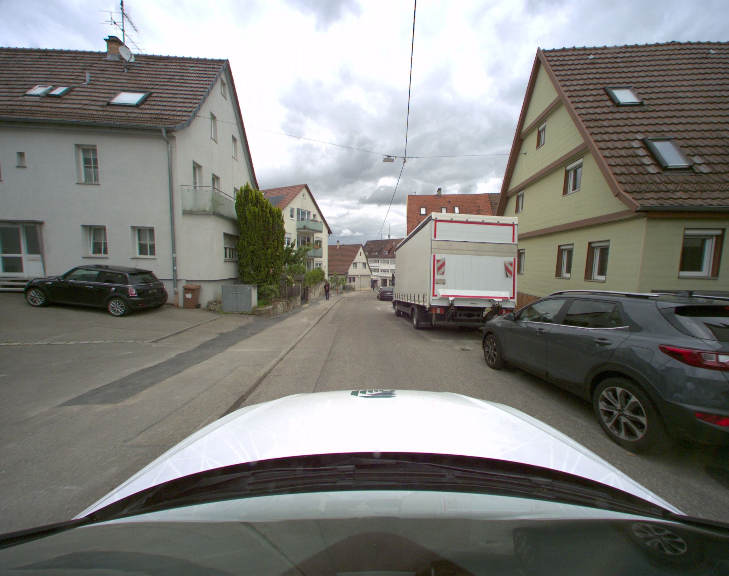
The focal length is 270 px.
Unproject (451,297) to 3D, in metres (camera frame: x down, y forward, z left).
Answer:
(0.30, 7.65, -2.31)

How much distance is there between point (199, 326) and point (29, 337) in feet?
11.0

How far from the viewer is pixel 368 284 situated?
6288 centimetres

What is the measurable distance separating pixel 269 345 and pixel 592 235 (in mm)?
9792

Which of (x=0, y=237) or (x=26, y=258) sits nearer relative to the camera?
(x=0, y=237)

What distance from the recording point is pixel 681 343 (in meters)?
2.31

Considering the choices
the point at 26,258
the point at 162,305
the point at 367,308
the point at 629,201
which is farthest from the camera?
the point at 367,308

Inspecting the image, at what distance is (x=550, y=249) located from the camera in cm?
1046

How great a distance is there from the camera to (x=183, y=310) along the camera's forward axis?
1011cm

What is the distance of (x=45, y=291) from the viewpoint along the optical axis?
27.7 ft

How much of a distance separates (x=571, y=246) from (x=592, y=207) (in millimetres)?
1557

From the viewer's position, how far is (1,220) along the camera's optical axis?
9690mm

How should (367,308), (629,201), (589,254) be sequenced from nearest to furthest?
(629,201) < (589,254) < (367,308)

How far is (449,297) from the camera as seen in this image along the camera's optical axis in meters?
7.74

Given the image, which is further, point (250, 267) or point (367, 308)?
point (367, 308)

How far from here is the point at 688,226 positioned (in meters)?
6.41

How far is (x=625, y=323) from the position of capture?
2833 mm

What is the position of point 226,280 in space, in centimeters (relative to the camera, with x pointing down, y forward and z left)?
(-27, 1215, 638)

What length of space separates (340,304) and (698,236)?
19.2m

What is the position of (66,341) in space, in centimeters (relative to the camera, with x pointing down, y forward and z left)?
(124, 621, 690)

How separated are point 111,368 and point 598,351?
7334mm

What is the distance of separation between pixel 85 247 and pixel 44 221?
153cm

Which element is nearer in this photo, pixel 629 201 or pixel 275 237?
pixel 629 201
